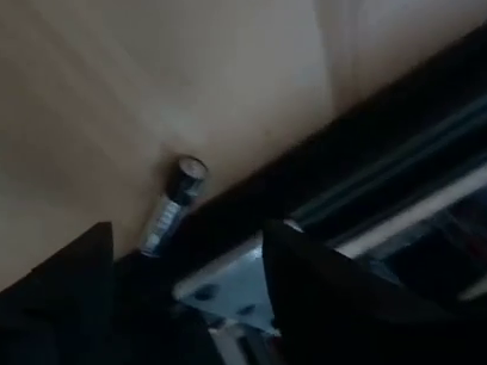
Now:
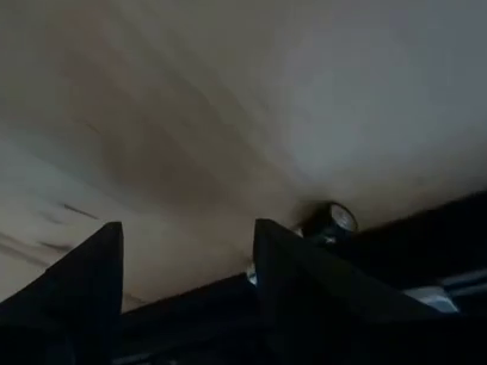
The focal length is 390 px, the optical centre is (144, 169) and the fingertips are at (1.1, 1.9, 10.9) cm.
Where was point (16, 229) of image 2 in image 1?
out of view
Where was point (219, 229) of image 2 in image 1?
[96, 203]
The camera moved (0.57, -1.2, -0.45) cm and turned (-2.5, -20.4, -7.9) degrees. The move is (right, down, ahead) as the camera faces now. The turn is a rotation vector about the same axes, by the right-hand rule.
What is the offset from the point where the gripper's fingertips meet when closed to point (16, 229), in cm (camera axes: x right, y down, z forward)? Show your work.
In image 1: out of view, so can't triangulate
Estimated depth: about 12.2 cm
Right of the camera = (x - centre x) * depth / focal length = (16 - 144) * 12.2 / 390 = -4.0 cm
Down from the camera = (y - centre y) * depth / focal length = (229 - 169) * 12.2 / 390 = 1.9 cm
From the fingertips = (right, down, depth) - fingertips = (-4.0, 1.9, 12.2) - (1.1, 1.9, 10.9) = (-5.1, 0.0, 1.3) cm
Would the fingertips close on that exact spot? no
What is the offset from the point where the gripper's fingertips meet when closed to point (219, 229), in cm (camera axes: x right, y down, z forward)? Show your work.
In image 1: (96, 203)
Lens distortion: small
Corrected for the turn = (96, 203) rotated by (2.5, 20.4, 7.9) degrees = (233, 189)
Disparity in y = 189 - 229 = -40 px
Pixels from centre = 189 - 169 = 20 px
Depth = (focal length * move down - pixels from centre * move ahead) / disparity = (390 * (-1.2) - 20 * (-0.45)) / (-40) = (-468 - (-9)) / (-40) = -459 / (-40) = 11.5 cm
Right of the camera = (x - centre x) * depth / focal length = (219 - 144) * 11.5 / 390 = 2.2 cm
Down from the camera = (y - centre y) * depth / focal length = (229 - 169) * 11.5 / 390 = 1.8 cm
From the fingertips = (right, down, depth) - fingertips = (2.2, 1.8, 11.5) - (1.1, 1.9, 10.9) = (1.1, -0.1, 0.6) cm
Would the fingertips close on that exact spot? maybe
